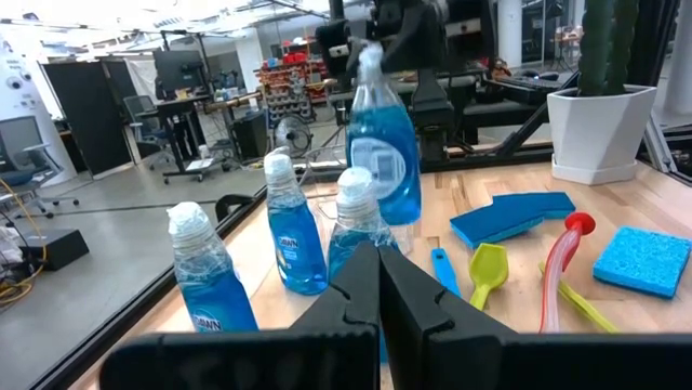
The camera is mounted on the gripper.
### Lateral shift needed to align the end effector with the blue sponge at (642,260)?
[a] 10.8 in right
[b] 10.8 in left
[a]

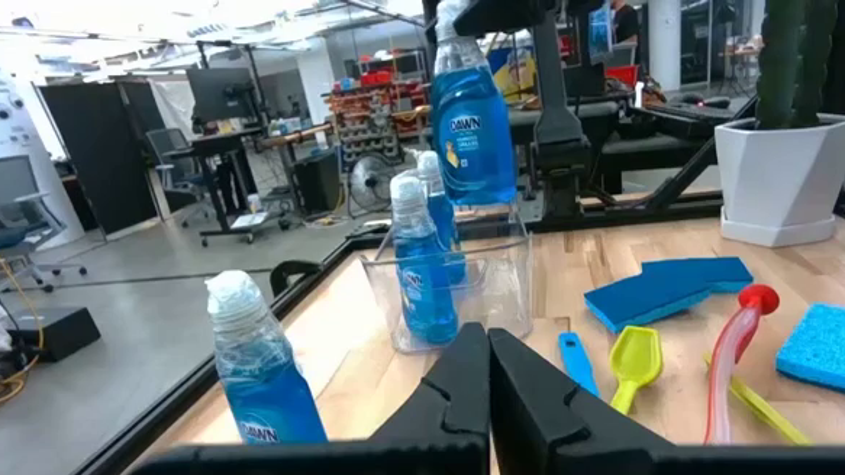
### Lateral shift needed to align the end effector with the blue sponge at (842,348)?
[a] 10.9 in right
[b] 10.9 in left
[a]

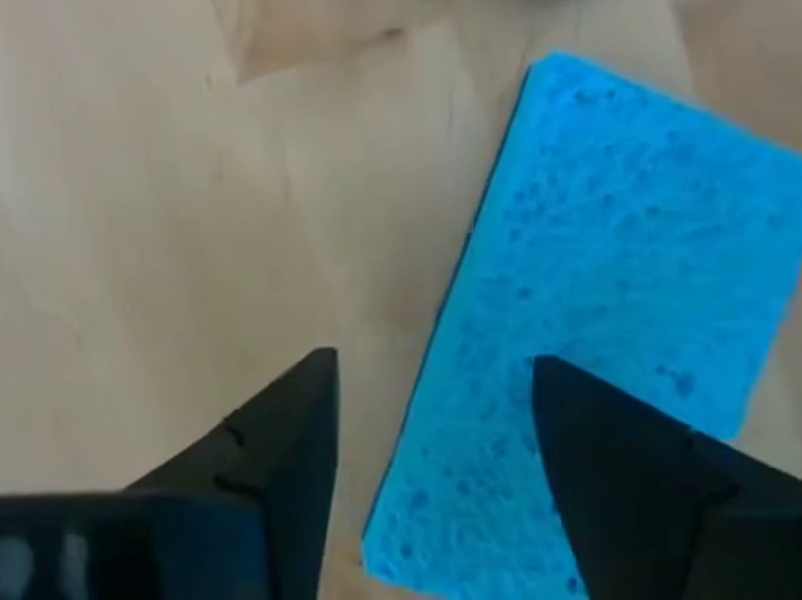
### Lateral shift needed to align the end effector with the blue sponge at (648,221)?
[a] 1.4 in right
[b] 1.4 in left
[a]

